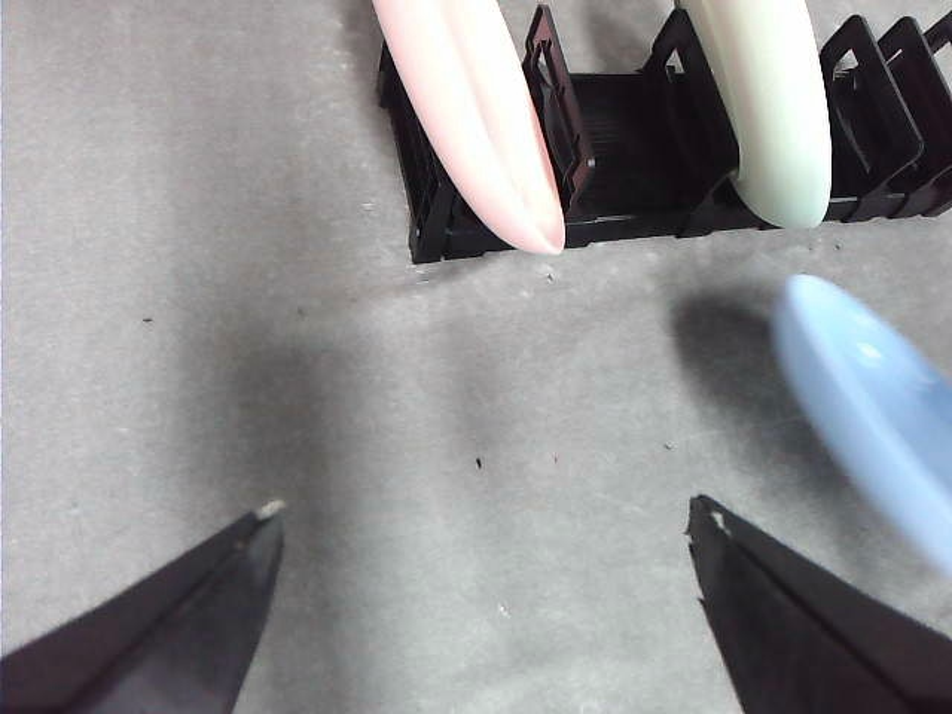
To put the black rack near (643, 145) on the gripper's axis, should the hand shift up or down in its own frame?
up

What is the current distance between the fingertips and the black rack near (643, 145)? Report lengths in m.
0.366

